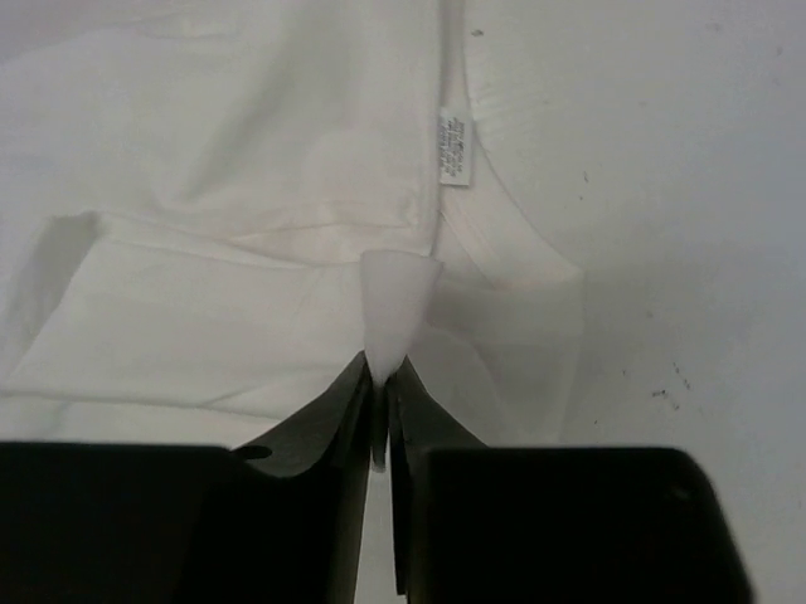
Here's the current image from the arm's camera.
Where would the label be in the camera's coordinate system (x right, y forward, z up)? Give x, y, z in cm. -> (2.1, 20.7, 6.8)
